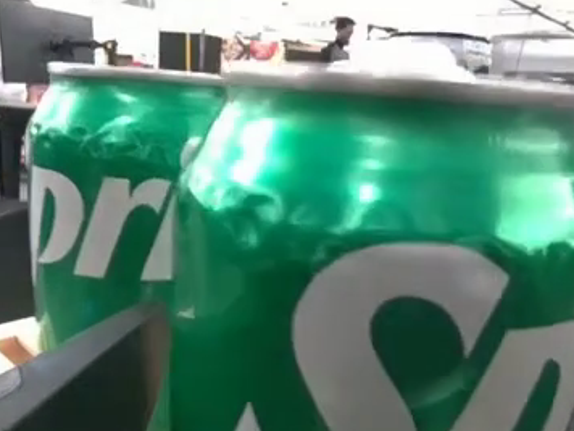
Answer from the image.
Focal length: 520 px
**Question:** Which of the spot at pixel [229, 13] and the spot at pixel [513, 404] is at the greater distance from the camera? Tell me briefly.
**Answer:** The spot at pixel [229, 13], I'd say.

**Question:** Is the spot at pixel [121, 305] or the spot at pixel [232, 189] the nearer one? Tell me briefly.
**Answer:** The spot at pixel [232, 189] is in front.

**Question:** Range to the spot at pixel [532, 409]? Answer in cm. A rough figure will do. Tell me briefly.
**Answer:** The spot at pixel [532, 409] sits about 7 cm away.

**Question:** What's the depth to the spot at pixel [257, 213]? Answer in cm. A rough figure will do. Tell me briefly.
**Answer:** Somewhere near 6 cm.

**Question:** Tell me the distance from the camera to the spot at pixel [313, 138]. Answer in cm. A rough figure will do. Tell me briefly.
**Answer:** Looks like 6 cm.

